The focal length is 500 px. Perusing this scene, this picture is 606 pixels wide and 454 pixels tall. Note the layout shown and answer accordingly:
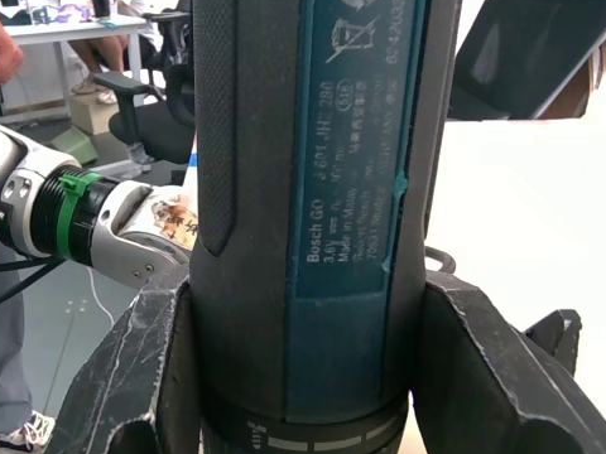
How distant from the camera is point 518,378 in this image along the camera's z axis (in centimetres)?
6.2

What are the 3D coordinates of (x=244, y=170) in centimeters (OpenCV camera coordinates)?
(-0.8, -0.7, 6.4)

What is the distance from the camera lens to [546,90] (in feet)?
3.553

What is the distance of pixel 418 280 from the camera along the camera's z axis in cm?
7.6

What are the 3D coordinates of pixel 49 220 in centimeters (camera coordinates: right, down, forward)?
(-14.8, -0.4, 28.0)

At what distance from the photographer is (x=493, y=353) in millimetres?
65

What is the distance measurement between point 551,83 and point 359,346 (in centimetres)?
117.5

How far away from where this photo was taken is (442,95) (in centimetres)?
6.6

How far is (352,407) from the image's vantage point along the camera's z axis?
0.078 m

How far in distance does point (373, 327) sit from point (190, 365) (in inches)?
1.13

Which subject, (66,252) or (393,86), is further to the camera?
(66,252)

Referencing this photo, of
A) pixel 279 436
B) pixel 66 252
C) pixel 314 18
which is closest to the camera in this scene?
pixel 314 18

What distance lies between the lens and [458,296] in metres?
0.076

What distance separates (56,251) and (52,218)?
0.071ft

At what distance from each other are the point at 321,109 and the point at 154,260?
0.220 metres

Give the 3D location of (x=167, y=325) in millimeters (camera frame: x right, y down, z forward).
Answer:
(-19, 14, 67)

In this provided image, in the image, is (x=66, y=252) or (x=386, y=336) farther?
(x=66, y=252)

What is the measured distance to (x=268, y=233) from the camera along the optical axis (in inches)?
2.59

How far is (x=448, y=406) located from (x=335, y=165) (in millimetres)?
39

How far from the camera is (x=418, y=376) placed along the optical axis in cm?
8.4

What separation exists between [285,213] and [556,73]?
1.194 metres

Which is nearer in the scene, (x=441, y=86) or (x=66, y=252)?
(x=441, y=86)

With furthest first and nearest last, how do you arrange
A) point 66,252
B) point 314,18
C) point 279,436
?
point 66,252
point 279,436
point 314,18
